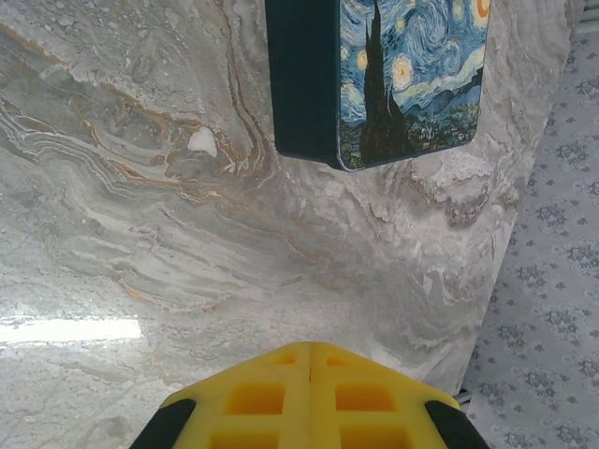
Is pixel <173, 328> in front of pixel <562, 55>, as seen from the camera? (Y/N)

Y

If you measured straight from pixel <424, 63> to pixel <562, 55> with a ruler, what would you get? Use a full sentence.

Pixel <424, 63> and pixel <562, 55> sit about 500mm from each other.

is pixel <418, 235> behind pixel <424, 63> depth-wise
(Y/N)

Y

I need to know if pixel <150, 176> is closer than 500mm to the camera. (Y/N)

Y

